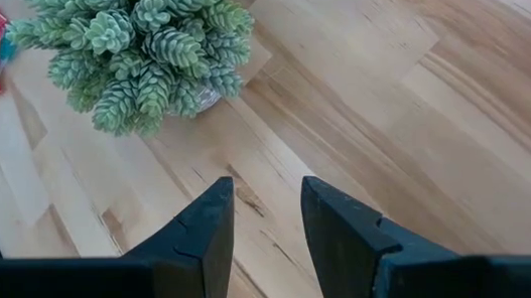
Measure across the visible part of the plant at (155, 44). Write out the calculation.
Physical size ≈ 13.9 cm
Edges: (16, 44), (248, 44)
Apparent size = 248 − 16 = 232 px
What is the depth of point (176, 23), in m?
0.19
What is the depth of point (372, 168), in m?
0.23
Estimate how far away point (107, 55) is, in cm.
19.5
